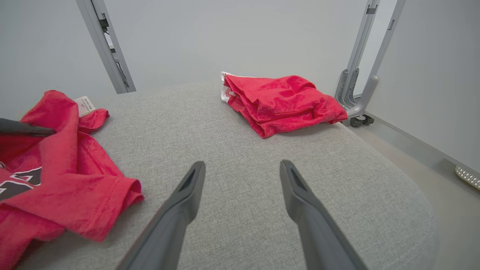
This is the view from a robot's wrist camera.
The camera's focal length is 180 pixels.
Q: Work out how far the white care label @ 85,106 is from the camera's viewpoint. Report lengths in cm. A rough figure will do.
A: It's 30 cm away.
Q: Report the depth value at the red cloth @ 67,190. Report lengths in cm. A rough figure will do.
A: 15 cm.
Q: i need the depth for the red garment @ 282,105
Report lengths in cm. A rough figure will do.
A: Its depth is about 27 cm.
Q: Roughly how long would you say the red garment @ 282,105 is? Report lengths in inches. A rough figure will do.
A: About 8 in.
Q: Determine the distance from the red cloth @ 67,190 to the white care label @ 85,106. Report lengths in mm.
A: I'd say 203 mm.
